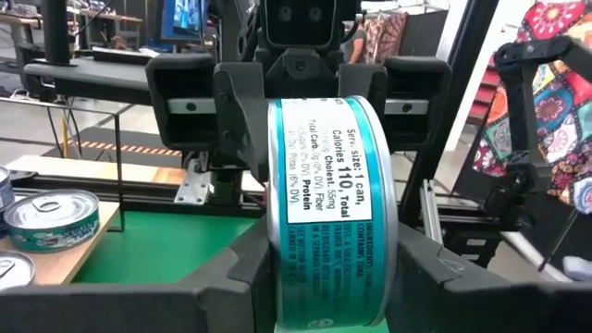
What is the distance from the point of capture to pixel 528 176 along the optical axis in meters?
0.598

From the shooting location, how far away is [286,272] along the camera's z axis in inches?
3.06

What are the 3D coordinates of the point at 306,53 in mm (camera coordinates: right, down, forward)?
(5, -74, 190)

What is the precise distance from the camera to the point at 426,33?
3359 mm

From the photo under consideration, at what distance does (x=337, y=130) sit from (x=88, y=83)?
86.2 cm

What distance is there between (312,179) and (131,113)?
12.581 ft

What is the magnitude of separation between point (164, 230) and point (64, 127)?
0.650 metres

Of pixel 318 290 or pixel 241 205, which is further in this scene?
pixel 241 205

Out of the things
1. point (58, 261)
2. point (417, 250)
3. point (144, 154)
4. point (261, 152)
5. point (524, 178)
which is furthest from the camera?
point (144, 154)

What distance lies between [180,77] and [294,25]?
78 millimetres

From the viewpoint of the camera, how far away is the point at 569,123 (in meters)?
1.909

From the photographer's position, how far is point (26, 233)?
0.309 metres

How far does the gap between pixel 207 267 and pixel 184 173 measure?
1.999 ft

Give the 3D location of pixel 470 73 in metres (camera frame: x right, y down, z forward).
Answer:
(0.279, -0.155, 0.482)

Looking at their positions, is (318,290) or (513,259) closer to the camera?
(318,290)

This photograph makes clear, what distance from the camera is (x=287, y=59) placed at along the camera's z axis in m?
0.187

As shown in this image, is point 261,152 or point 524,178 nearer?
point 261,152

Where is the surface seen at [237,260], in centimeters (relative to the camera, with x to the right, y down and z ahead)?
(-1.4, 2.0, 6.7)

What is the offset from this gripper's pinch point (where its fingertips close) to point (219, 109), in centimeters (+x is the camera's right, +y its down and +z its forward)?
(-5.6, -5.4, 6.6)

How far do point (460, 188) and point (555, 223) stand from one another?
0.775 m

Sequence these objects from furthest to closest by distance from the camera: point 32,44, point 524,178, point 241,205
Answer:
point 32,44, point 524,178, point 241,205

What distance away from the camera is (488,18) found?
45.0 centimetres

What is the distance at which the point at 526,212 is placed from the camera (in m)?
0.634

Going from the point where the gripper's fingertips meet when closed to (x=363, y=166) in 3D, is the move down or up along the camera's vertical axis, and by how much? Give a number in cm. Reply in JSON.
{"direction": "up", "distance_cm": 2.0}

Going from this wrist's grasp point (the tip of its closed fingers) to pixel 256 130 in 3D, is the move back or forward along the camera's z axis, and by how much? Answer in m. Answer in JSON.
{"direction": "forward", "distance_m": 0.031}

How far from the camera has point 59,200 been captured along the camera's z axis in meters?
0.360

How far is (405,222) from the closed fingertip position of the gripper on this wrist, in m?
0.534
